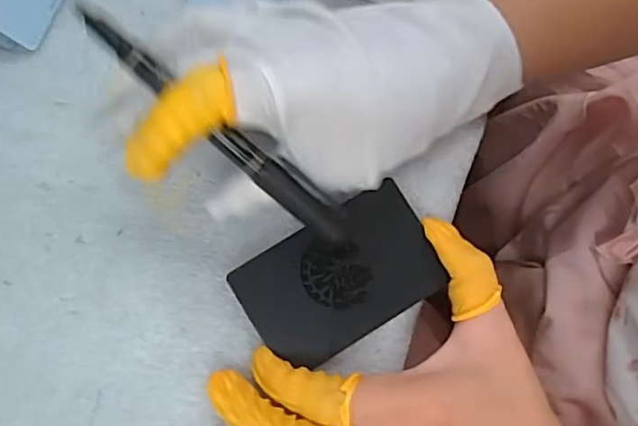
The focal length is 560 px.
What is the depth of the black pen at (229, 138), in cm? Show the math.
Opposite edges: (76, 5), (346, 238)
Physical size across the line of sight ≈ 13.8 cm
Apparent size = √((346 − 76)² + (238 − 5)²) = 357 px
Depth = focal length × physical size / apparent size = 560 × 13.8 / 357 = 21.6 cm
